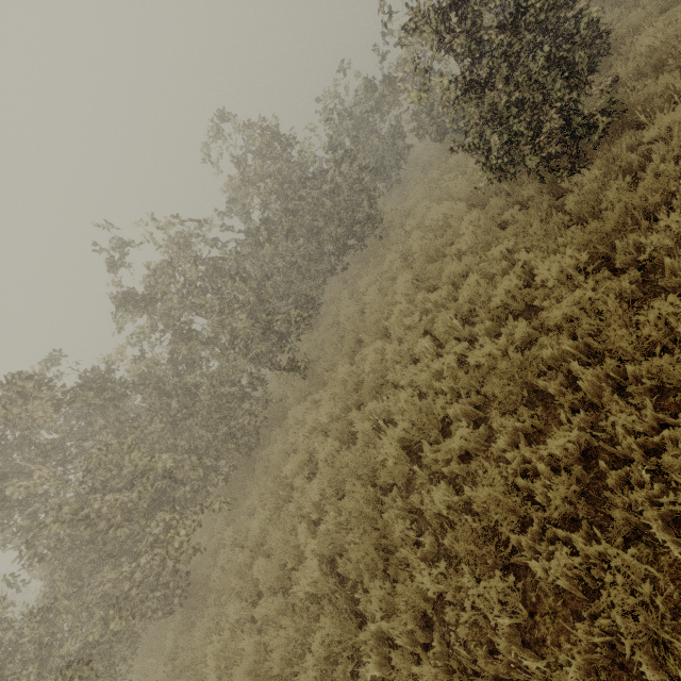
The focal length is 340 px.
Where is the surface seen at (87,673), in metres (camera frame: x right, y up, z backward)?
(-3.65, -4.81, -4.92)

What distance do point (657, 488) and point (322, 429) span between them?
6.43 metres

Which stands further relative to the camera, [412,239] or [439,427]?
[412,239]

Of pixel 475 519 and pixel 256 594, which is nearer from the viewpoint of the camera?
pixel 475 519

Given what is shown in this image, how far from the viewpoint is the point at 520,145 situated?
639 cm

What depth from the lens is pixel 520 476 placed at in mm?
4297

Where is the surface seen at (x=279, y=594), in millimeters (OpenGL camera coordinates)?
(-1105, -4583, -6148)

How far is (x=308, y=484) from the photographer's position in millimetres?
7727

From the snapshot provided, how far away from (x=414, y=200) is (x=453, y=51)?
296 inches

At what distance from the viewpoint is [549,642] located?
320 cm

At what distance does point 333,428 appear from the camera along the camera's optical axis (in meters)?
7.90

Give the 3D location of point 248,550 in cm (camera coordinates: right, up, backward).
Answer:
(-204, -466, -754)

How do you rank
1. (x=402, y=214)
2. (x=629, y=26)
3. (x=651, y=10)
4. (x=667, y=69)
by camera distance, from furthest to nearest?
(x=402, y=214)
(x=629, y=26)
(x=651, y=10)
(x=667, y=69)

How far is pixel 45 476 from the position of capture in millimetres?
6664

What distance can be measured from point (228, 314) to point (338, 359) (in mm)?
4153

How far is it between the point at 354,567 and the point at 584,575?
3227 millimetres

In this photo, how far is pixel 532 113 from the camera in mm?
5984

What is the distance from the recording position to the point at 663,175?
4.88 meters

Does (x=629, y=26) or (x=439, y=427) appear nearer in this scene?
(x=439, y=427)

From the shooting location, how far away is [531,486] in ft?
13.0

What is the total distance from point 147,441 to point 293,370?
4.29 meters

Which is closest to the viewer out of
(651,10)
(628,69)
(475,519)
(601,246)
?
(475,519)
